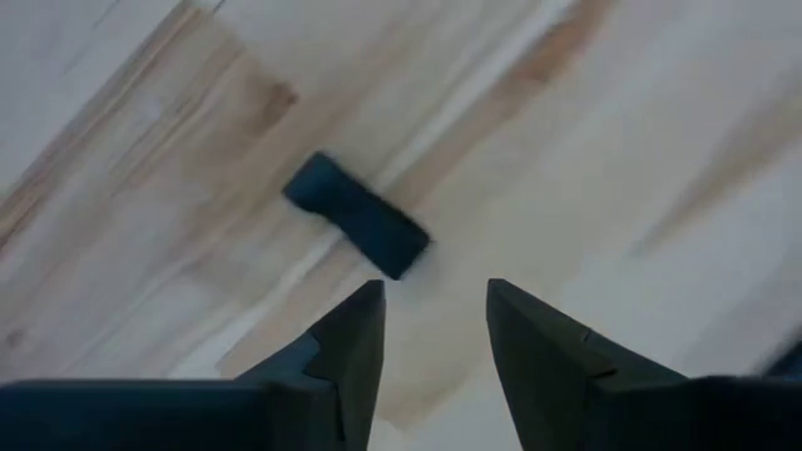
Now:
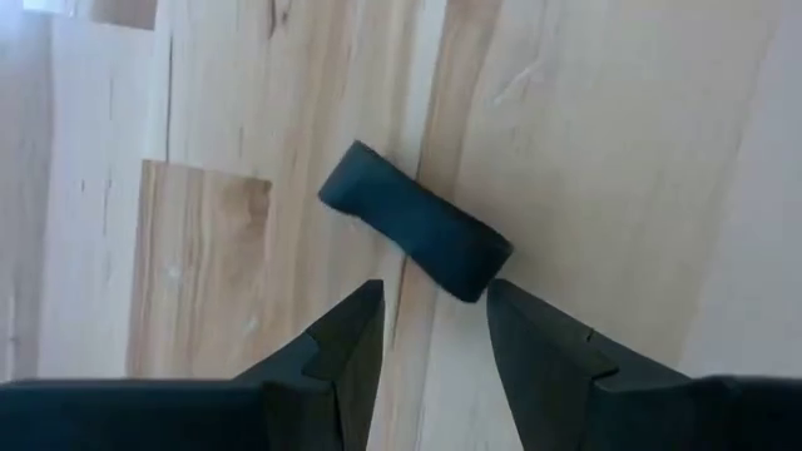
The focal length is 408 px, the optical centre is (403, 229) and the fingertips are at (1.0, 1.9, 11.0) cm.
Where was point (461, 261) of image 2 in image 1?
[393, 248]
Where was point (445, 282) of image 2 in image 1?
[376, 260]
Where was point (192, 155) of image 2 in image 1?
[241, 28]
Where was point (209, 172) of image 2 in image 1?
[249, 53]
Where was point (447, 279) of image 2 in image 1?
[378, 259]
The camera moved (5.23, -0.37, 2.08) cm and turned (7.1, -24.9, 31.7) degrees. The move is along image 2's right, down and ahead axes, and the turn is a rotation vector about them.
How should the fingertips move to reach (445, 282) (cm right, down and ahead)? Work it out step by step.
Same point in image 1: (376, 260)
Lens distortion: small
Corrected for the turn = (376, 260) rotated by (-7.1, 24.9, -31.7) degrees = (590, 273)
Disparity in x = 590 - 445 = 145 px
Pixels from centre = 590 - 403 = 187 px
Depth = (focal length * move right - pixels from centre * move ahead) / disparity = (408 * 5.23 - 187 * 2.08) / 145 = (2133.84 - 388.96) / 145 = 1744.88 / 145 = 12.0 cm
Right of the camera = (x - centre x) * depth / focal length = (445 - 403) * 12.0 / 408 = 1.2 cm
Down from the camera = (y - centre y) * depth / focal length = (282 - 229) * 12.0 / 408 = 1.6 cm
Offset = (right, down, depth) - fingertips = (1.2, 1.6, 12.0) - (1.0, 1.9, 11.0) = (0.2, -0.3, 1.0) cm
Would closing now pinch that exact spot? maybe
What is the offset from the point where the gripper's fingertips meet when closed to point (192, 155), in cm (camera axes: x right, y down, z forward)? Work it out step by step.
Same point in image 1: (241, 28)
Lens distortion: small
Corrected for the turn = (241, 28) rotated by (-7.1, 24.9, -31.7) degrees = (365, 156)
Disparity in x = 365 - 192 = 173 px
Pixels from centre = 365 - 403 = -38 px
Depth = (focal length * move right - pixels from centre * move ahead) / disparity = (408 * 5.23 - (-38) * 2.08) / 173 = (2133.84 - (-79.04)) / 173 = 2212.88 / 173 = 12.8 cm
Right of the camera = (x - centre x) * depth / focal length = (192 - 403) * 12.8 / 408 = -6.6 cm
Down from the camera = (y - centre y) * depth / focal length = (155 - 229) * 12.8 / 408 = -2.3 cm
Offset = (right, down, depth) - fingertips = (-6.6, -2.3, 12.8) - (1.0, 1.9, 11.0) = (-7.6, -4.2, 1.8) cm
Would closing now pinch that exact spot? no
